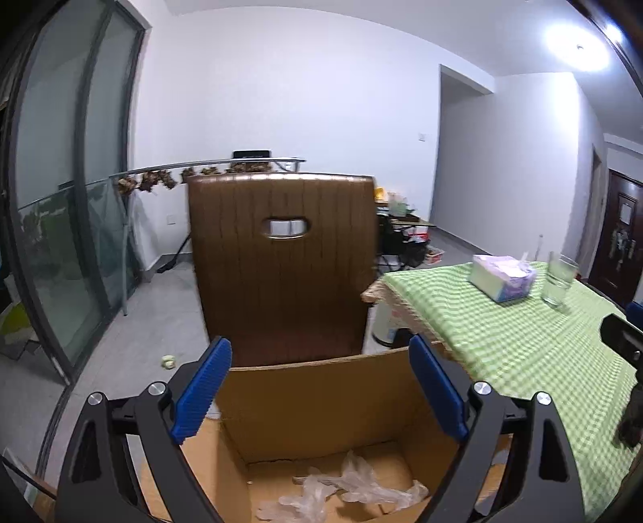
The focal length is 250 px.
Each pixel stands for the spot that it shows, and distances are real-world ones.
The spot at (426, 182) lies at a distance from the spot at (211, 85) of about 2.5 m.
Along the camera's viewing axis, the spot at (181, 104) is 1.5 m out.
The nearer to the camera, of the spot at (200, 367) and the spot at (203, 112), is the spot at (200, 367).
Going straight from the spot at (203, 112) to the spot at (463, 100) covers 3.7 m.
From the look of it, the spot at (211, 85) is 1.5 m from the camera.
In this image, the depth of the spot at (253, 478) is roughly 0.3 m.
